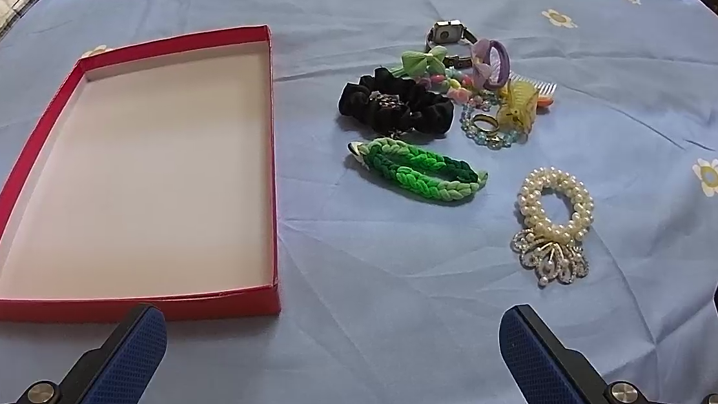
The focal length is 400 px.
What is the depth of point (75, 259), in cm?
21.8
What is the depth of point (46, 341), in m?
0.178
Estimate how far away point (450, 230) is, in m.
0.231
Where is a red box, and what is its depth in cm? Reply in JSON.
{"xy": [138, 190], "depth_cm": 25.7}
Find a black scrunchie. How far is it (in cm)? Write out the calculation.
Location: (425, 111)
Endpoints: (345, 85), (449, 129)
Apparent span = sqrt((449 - 345)^2 + (129 - 85)^2) = 113 px
True span: about 8.4 cm
Distance from the camera = focal length * true span / apparent span = 400 * 8.4 / 113 = 29.7 cm
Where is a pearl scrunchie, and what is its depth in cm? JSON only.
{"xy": [551, 248], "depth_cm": 21.2}
